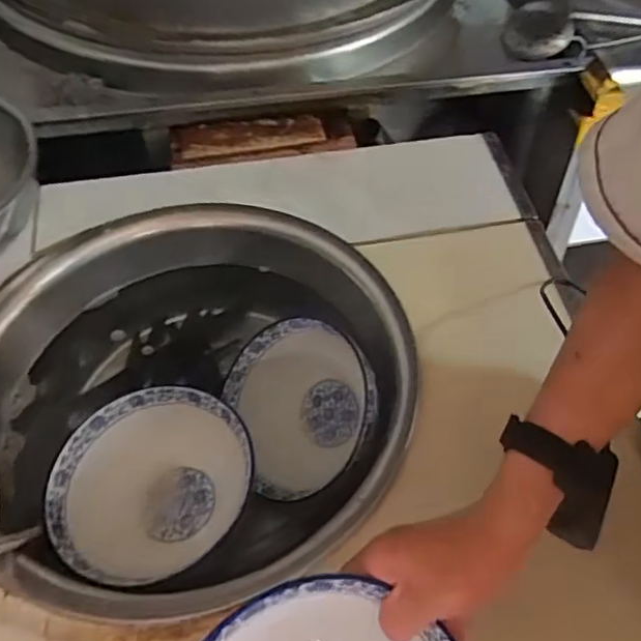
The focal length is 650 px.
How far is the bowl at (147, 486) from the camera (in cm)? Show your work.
Edges: (46, 486), (250, 486)
Physical span ≈ 21.3 cm
Apparent span = 250 - 46 = 204 px
Depth = focal length × physical span / apparent span = 650 × 21.3 / 204 = 67.9 cm
